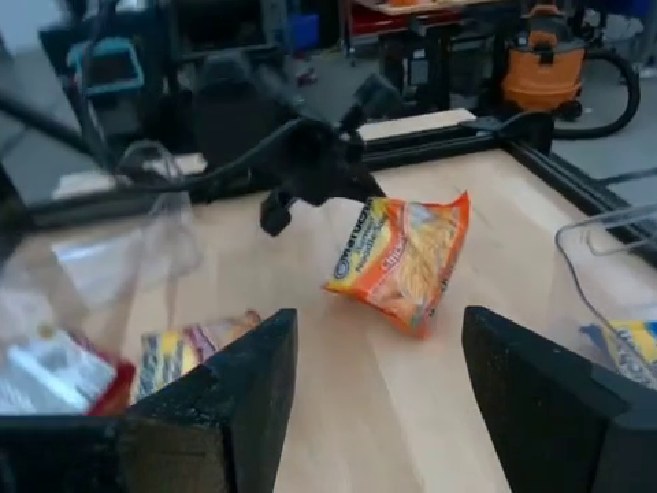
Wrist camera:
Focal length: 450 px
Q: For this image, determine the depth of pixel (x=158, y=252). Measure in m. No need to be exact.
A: 0.50 m
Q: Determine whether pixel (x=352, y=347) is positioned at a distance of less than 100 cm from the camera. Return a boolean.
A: true
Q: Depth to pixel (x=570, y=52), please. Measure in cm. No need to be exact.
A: 248 cm
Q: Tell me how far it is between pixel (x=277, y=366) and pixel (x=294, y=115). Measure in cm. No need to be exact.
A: 30 cm
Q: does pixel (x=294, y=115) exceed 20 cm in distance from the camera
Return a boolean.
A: true
